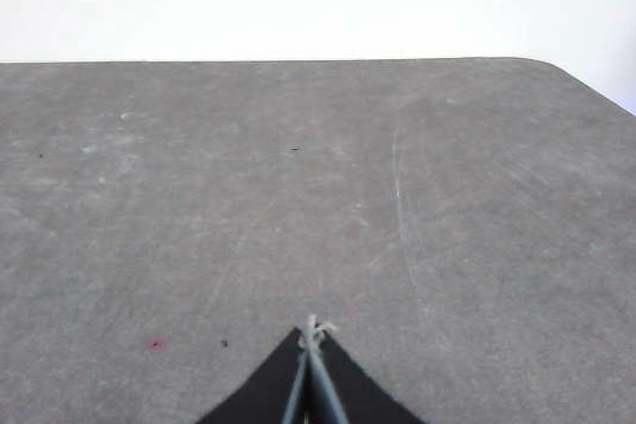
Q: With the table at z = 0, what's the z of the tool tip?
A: 4.7 inches
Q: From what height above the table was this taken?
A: 8.4 inches
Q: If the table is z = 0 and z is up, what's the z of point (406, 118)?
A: 0.0 inches
